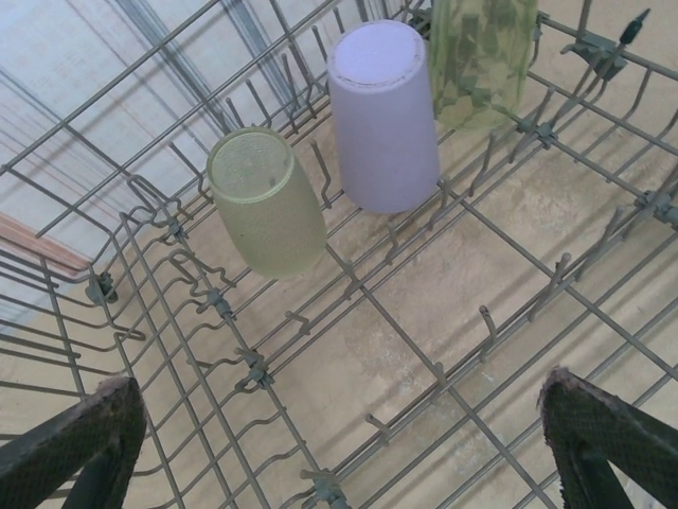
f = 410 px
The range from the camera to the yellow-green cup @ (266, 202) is 10.2 in.
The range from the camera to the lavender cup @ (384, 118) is 10.2 in.
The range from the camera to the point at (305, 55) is 19.3 in.
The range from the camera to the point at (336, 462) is 12.5 in.
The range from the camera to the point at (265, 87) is 19.4 in.
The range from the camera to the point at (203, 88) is 18.1 in.
